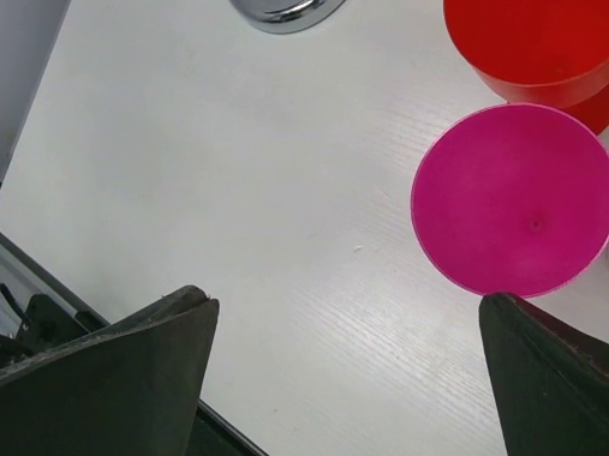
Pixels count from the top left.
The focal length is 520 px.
- Find which of the spot at pixel (183, 84) and the spot at pixel (493, 283) lies farther from the camera.
= spot at pixel (183, 84)
- Find which of the spot at pixel (418, 27) and the spot at pixel (573, 6) lies farther from the camera.
= spot at pixel (418, 27)
- Find which of the spot at pixel (503, 423) and the spot at pixel (400, 449) lies farther from the camera.
= spot at pixel (400, 449)
- At what distance from the camera does the spot at pixel (533, 328) appear? Answer in cm. Number only.
= 10
- Measure the straight-line distance from the spot at pixel (573, 6) to the spot at pixel (400, 449). Answer in cm. Number only.
= 32
